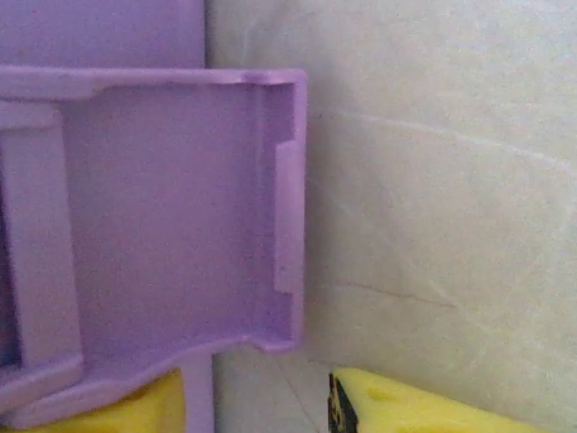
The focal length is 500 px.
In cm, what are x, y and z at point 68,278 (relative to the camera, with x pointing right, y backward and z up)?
(-2.9, -6.4, -0.8)

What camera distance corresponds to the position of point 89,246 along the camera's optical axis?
0.227 feet

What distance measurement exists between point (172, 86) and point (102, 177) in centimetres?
1.7

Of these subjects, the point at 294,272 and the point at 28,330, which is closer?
the point at 28,330

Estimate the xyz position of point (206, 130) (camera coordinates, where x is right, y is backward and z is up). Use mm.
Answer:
(-13, -78, 14)

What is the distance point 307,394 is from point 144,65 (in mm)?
71

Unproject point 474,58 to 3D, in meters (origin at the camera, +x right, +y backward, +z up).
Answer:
(0.026, -0.071, 0.022)

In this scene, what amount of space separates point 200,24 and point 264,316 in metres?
0.056

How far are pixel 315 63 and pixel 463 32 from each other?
0.025m

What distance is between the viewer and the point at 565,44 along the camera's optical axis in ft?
0.214

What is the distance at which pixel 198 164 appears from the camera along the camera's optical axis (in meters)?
0.078

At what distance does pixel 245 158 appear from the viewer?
0.083m

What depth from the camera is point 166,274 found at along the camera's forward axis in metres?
0.078

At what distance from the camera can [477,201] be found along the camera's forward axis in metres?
0.075

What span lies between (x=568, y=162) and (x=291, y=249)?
0.041 meters

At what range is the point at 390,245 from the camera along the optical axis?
3.34 inches

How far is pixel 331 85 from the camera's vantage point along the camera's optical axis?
0.280ft

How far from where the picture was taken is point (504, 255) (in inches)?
2.94

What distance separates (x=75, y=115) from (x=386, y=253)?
54 mm

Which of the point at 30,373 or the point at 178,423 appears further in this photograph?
the point at 178,423
